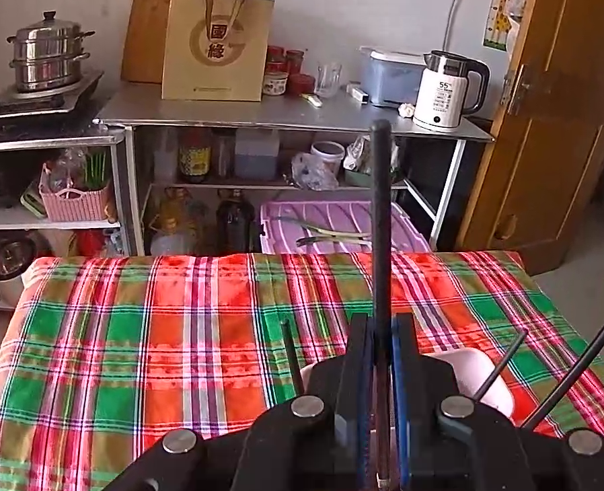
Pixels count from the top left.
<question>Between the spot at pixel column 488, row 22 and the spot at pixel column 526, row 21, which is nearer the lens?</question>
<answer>spot at pixel column 526, row 21</answer>
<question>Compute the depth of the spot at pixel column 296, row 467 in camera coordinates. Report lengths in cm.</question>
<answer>7.1</answer>
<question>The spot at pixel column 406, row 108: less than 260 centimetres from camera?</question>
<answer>yes</answer>
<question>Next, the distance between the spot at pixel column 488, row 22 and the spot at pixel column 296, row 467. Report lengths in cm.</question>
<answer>182.8</answer>
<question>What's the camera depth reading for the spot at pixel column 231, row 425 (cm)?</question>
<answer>37.3</answer>
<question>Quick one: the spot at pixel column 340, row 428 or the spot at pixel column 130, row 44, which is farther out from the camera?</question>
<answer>spot at pixel column 130, row 44</answer>
